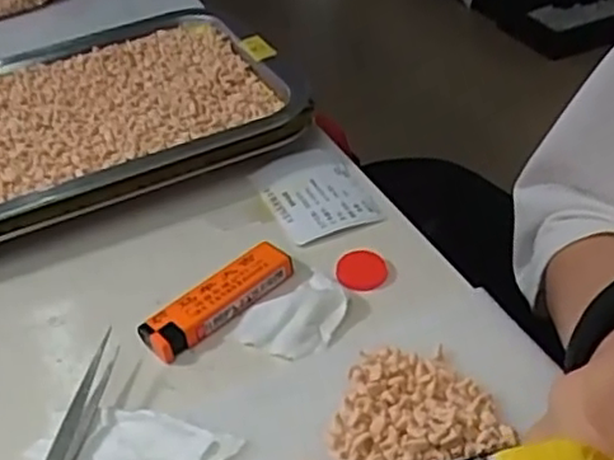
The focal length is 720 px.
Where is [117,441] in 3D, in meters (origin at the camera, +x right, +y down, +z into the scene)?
(-0.076, 0.084, 0.283)

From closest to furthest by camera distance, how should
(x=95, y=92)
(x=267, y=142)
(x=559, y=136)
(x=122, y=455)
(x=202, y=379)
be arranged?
(x=122, y=455), (x=202, y=379), (x=559, y=136), (x=267, y=142), (x=95, y=92)

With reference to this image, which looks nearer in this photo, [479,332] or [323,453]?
[323,453]

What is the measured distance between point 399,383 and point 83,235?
195 mm

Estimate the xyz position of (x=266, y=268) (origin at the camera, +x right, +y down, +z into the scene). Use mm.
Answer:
(-20, 19, 354)

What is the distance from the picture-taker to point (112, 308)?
13.91 inches

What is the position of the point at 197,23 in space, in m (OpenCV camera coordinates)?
(-0.081, -0.152, 0.534)

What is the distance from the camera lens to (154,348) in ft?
1.075

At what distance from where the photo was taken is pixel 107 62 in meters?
0.493

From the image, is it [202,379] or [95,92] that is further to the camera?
[95,92]

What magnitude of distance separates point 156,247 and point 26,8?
14.08 inches

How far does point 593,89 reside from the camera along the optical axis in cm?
34.2

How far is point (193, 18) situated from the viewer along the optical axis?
0.536 meters

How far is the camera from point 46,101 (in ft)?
1.511

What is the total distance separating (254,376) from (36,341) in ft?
0.364

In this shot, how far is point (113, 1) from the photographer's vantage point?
678 millimetres

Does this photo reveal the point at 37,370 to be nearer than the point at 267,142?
Yes

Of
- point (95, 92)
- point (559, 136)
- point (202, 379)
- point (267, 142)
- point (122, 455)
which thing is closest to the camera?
point (122, 455)

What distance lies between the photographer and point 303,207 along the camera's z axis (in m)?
0.400

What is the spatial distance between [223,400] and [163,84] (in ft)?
0.788

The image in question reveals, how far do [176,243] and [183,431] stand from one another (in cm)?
13.2

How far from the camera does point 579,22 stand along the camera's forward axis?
81.37 inches

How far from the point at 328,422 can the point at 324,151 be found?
0.198 m
